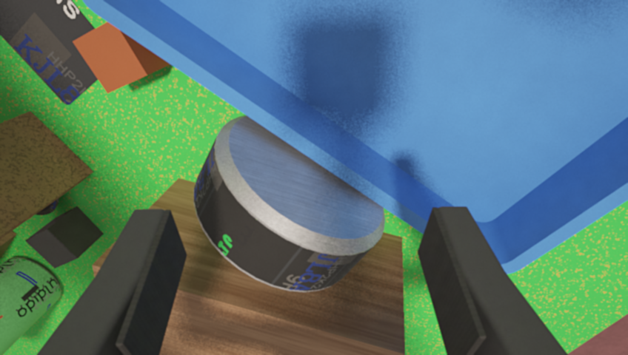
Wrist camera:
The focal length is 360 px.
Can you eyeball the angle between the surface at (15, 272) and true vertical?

0 degrees

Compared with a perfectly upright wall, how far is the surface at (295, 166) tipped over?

0 degrees

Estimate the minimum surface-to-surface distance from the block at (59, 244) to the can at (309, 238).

14.5 cm

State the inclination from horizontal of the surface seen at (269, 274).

7 degrees

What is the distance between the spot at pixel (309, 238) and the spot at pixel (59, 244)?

20.8 cm

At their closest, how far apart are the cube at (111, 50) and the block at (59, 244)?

12.2 cm

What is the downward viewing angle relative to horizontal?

58 degrees

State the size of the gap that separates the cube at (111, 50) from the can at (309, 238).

4.6 cm

